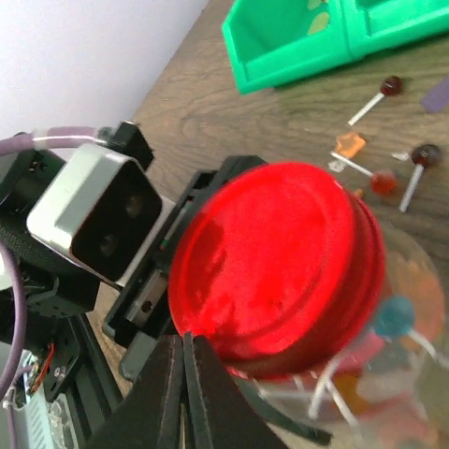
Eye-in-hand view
Is the red lid more than 0.05 meters from where the gripper's forward line would pass?
[1] Yes
[2] No
2
In the camera image, which side of the gripper is the jar on: left or right?
[1] right
[2] left
1
